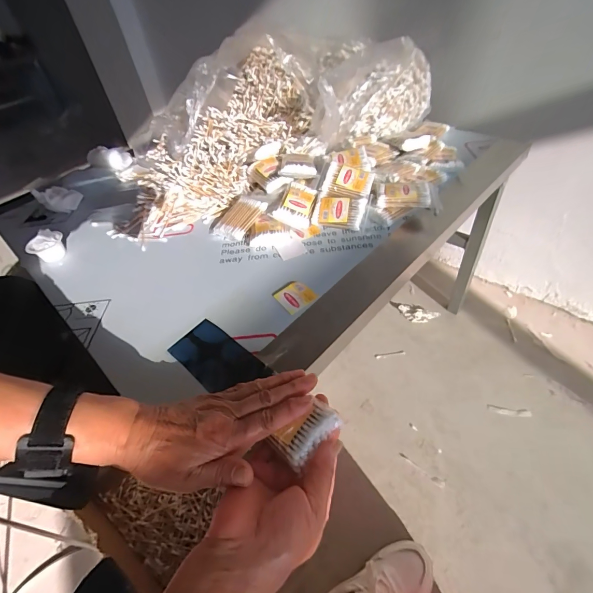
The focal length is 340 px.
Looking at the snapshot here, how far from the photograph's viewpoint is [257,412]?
11.55 inches

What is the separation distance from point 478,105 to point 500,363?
1.977 ft

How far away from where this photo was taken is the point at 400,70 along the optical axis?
619 mm

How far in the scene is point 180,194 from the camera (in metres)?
0.594

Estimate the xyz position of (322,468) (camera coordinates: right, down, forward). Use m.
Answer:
(0.020, 0.131, 0.260)

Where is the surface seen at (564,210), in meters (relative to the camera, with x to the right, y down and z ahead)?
(0.618, -0.199, 0.784)

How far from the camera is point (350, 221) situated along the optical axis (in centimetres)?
50.4

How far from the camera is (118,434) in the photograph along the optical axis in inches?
10.63

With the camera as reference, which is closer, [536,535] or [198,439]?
[198,439]

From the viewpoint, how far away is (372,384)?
0.825m

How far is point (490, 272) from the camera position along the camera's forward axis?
978mm

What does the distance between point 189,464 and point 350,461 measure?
1.795 ft

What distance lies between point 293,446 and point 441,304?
815 millimetres

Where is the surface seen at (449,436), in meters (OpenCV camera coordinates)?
(0.330, 0.302, 0.733)

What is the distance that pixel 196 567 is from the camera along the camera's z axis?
0.211 m

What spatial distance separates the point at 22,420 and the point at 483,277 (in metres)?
1.074

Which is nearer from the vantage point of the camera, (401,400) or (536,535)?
(536,535)

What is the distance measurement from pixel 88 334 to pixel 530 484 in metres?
0.803

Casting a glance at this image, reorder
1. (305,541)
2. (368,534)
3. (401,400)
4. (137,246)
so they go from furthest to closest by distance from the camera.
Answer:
(401,400) > (368,534) > (137,246) > (305,541)

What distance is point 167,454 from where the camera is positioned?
26.7 centimetres

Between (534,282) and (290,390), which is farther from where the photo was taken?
(534,282)

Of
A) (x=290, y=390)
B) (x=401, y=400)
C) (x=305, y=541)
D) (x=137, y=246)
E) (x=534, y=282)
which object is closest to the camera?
(x=305, y=541)

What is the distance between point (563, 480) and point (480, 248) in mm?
508
